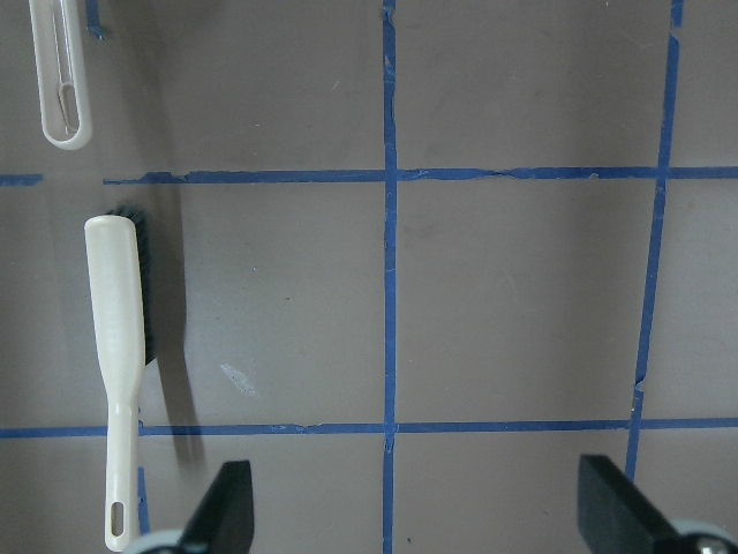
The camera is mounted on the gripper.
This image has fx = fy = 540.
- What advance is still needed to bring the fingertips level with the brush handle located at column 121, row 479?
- 27 centimeters.
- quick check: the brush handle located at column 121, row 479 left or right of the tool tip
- Left.
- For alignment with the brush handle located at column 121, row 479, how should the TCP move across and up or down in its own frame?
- Left by 22 centimeters and down by 14 centimeters.
